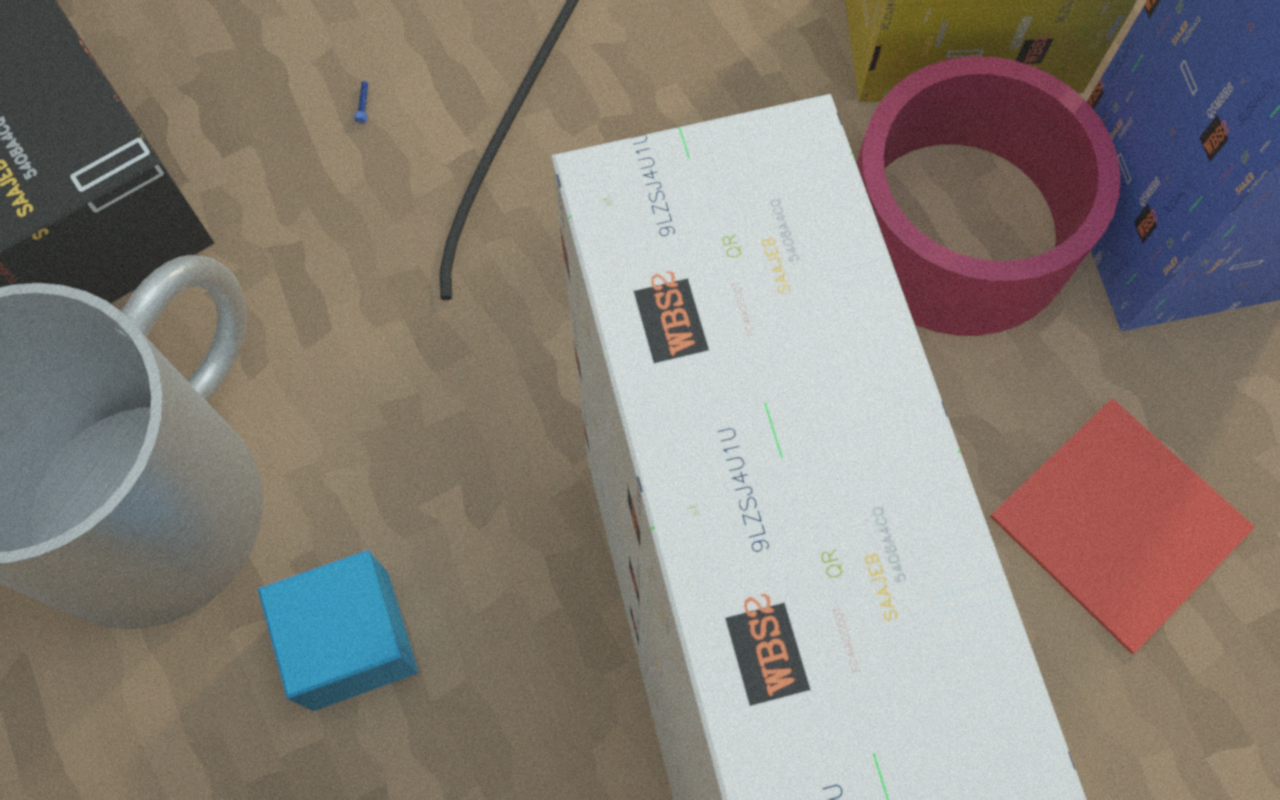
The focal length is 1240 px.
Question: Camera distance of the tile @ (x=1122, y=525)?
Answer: Approx. 17.4 inches.

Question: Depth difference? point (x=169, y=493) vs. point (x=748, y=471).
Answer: Approx. 5.3 inches.

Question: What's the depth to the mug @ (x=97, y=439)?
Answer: Approx. 17.7 inches.

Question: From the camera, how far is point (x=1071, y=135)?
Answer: Approx. 17.9 inches.

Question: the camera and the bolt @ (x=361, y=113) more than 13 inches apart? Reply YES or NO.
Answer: YES.

